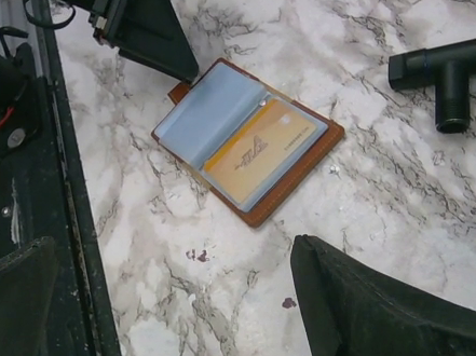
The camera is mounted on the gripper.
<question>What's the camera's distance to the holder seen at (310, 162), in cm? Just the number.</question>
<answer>32.0</answer>
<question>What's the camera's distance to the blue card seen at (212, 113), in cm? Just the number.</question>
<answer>37.8</answer>
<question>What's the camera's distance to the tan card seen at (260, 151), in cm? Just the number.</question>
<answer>34.1</answer>
